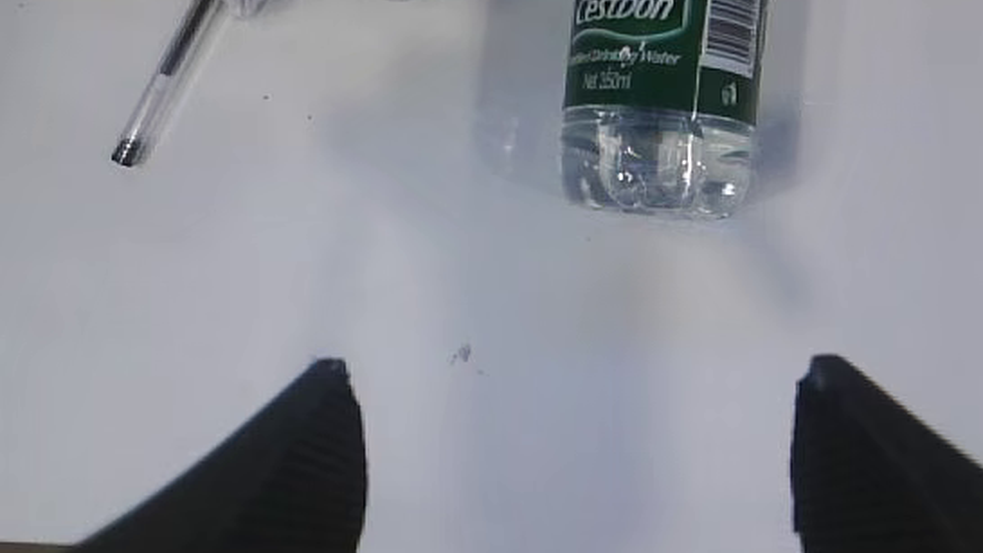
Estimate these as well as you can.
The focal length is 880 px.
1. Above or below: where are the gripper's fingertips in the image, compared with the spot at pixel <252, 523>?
Above.
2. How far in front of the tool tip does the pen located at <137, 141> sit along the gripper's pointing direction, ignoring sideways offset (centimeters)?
Approx. 22.0 centimeters.
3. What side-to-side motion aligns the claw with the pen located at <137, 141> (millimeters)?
Left by 160 millimeters.
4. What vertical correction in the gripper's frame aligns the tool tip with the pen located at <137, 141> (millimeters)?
Down by 46 millimeters.
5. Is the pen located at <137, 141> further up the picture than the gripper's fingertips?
Yes.
